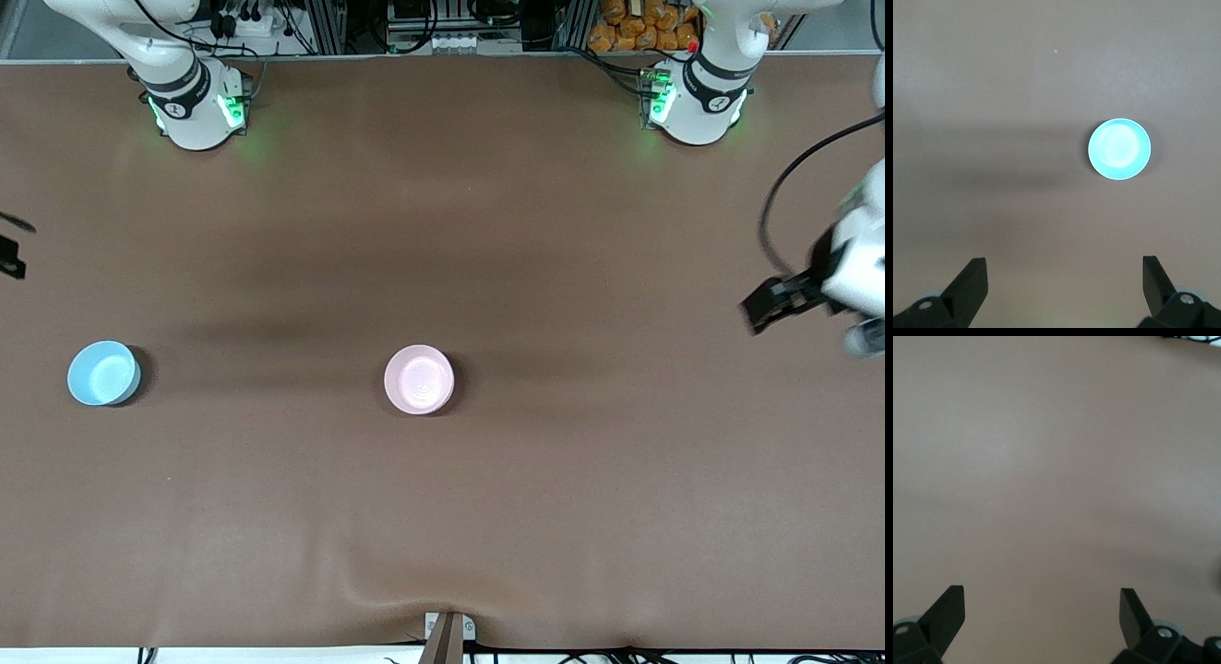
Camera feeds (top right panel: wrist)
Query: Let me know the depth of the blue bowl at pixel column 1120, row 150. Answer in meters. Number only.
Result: 0.541
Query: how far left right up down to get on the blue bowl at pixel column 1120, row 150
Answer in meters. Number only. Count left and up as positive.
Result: -0.091, 0.046
